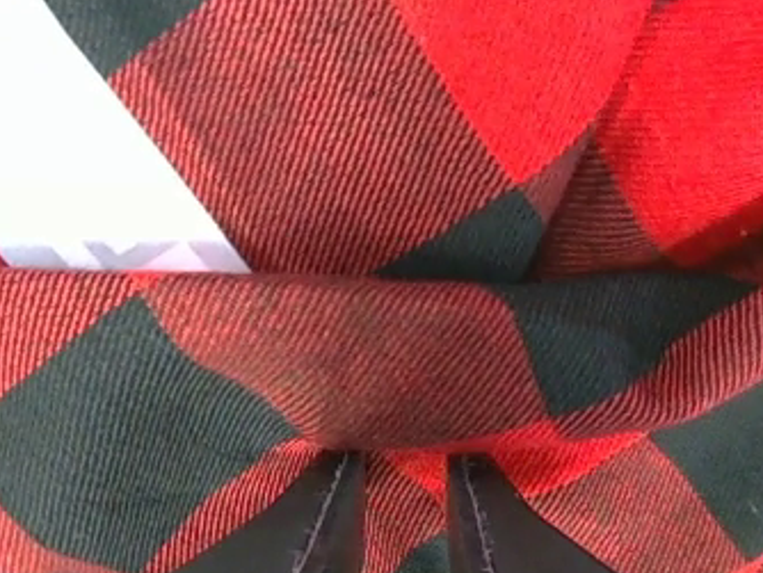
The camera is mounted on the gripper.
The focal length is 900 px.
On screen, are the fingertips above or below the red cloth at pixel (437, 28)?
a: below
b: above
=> a: below
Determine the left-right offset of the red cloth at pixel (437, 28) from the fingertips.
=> 0.5 centimeters right
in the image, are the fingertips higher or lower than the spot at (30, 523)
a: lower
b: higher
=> b: higher
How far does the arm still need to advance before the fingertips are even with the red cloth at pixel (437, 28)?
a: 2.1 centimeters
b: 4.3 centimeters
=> a: 2.1 centimeters
